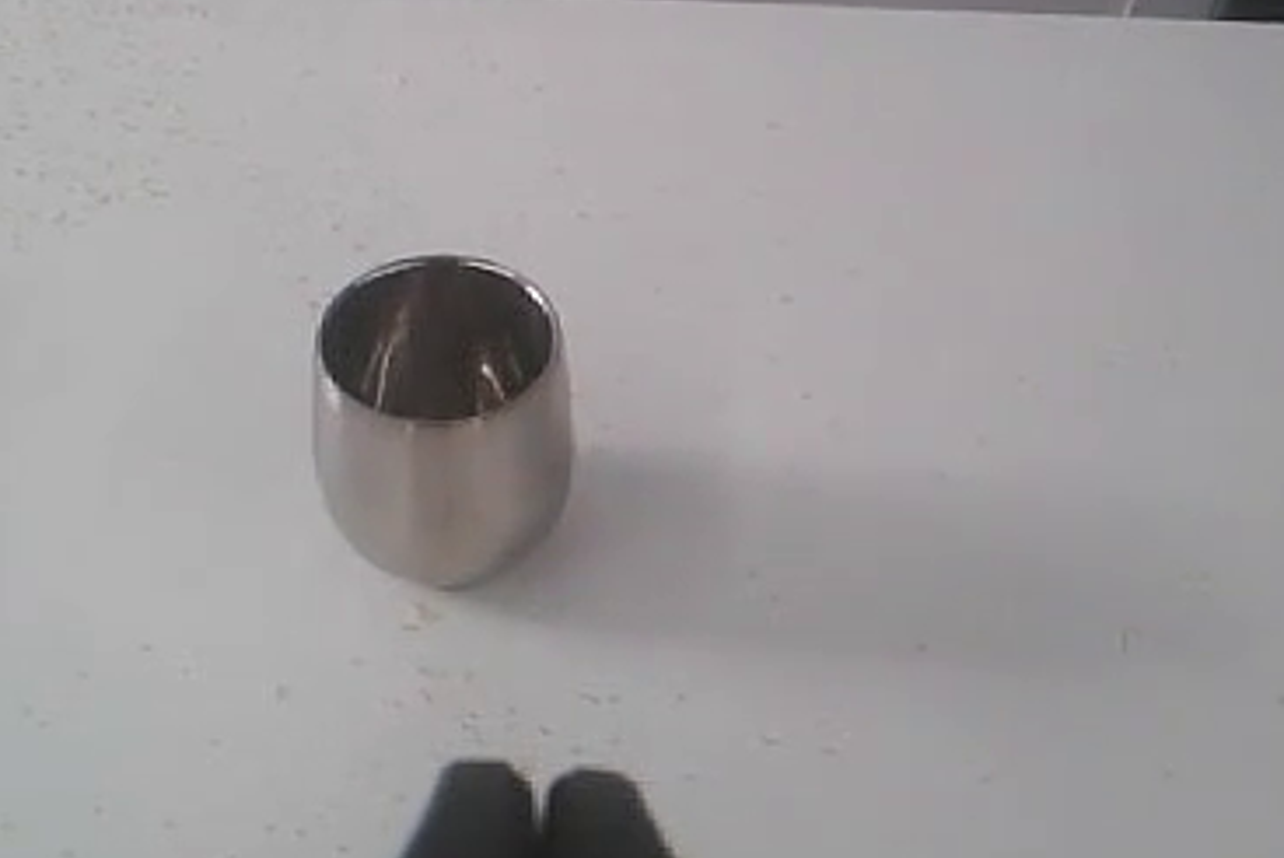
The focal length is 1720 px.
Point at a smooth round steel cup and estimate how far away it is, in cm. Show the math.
Position in the image: (460, 337)
Edge pixels: (442, 257), (442, 586)
Span in pixels = 586 - 257 = 329 px
Actual span ≈ 9.4 cm
Depth = focal length × actual span / span in pixels = 1720 × 9.4 / 329 = 49.1 cm
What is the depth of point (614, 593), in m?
0.502
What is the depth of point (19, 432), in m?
0.551
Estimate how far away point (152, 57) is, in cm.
69.6
